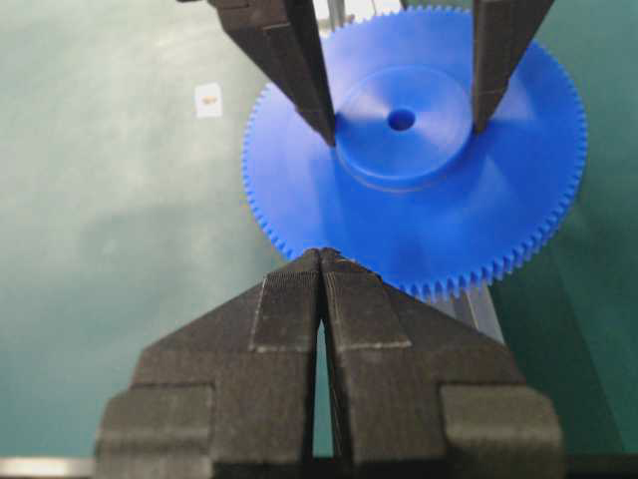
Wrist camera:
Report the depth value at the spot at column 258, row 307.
11.3 cm
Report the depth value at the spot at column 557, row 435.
7.8 cm
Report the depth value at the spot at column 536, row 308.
32.6 cm
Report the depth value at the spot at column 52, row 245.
39.5 cm
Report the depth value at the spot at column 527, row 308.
32.7 cm
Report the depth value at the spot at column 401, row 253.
21.4 cm
